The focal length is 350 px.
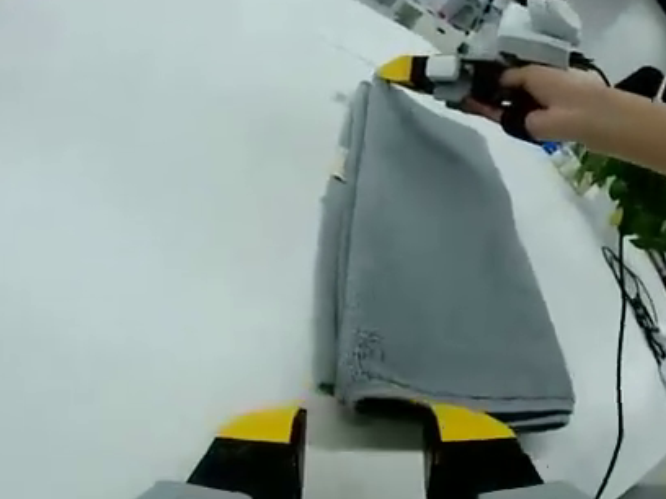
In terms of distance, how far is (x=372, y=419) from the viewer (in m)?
0.15

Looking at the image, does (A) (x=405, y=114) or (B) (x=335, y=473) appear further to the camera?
(A) (x=405, y=114)

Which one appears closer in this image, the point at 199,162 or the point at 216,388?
the point at 216,388

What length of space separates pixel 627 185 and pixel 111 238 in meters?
0.87

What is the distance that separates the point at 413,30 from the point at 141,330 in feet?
9.30

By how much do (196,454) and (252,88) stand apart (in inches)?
10.33

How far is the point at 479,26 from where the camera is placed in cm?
280.0

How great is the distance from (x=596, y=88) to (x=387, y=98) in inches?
7.80

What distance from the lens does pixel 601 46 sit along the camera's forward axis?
6.779 ft

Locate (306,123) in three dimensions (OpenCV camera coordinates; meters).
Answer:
(-0.024, -0.103, 0.269)

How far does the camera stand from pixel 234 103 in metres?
0.24

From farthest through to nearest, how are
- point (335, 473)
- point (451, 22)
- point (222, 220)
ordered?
point (451, 22) > point (222, 220) > point (335, 473)

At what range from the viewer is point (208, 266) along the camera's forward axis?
0.16 metres

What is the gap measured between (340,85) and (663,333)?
2.529 ft

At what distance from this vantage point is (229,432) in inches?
3.34

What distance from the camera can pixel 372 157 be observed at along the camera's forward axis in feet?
0.80

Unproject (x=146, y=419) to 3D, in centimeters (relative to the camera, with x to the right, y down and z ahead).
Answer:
(-7.2, 6.2, 10.4)

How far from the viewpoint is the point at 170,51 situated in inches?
9.56

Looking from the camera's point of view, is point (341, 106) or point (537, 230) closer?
point (341, 106)

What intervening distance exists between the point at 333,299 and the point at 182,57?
0.24 m

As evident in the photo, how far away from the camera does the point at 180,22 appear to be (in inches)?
11.18

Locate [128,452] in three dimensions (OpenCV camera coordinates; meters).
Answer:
(-0.077, 0.071, 0.092)

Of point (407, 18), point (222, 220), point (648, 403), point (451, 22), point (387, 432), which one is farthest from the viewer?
point (451, 22)
